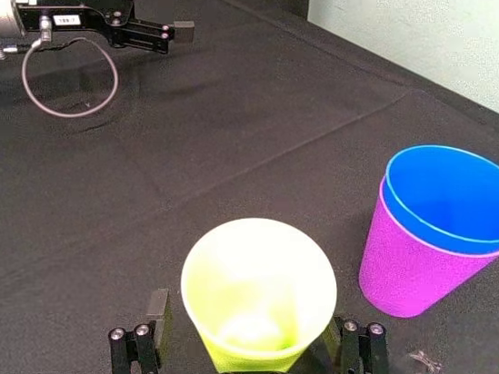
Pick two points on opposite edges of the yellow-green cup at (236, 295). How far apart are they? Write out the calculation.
Physical span ≈ 6.6 cm
Opposite edges: (183, 297), (335, 292)
Span in the image = √((335 - 183)² + (297 - 292)²) = 152 px
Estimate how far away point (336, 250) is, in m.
0.25
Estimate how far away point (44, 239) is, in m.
0.27
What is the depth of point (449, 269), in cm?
16.5
